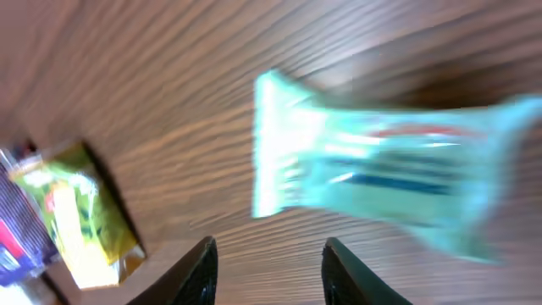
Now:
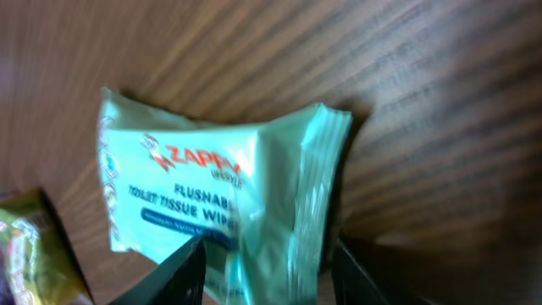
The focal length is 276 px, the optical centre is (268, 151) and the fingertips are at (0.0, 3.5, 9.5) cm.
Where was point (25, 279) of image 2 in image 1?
[84, 231]
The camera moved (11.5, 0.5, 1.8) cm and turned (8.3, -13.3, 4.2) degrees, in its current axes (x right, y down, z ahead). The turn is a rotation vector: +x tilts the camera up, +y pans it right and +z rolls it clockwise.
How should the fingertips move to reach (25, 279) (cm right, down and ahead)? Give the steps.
Match in image 1: (84, 231)
Lens distortion: small
With the camera's turn undone = (84, 231) rotated by (-8.3, 13.3, -4.2) degrees = (166, 275)
Shift in x = 166 − 25 = 141 px
Pixels from centre = 166 − 268 = -102 px
Depth = (focal length × move right − pixels from centre × move ahead) ÷ shift = (276 × 11.5 − (-102) × 1.8) ÷ 141 = (3174 − (-183.6)) ÷ 141 = 3357.6 ÷ 141 = 23.8 cm
Right of the camera ≈ -21.2 cm
Down from the camera ≈ 11.1 cm
From the fingertips = (right, down, depth) − fingertips = (-21.2, 11.1, 23.8) − (0.0, 3.5, 9.5) = (-21.2, 7.6, 14.3) cm
Between the fingers? no
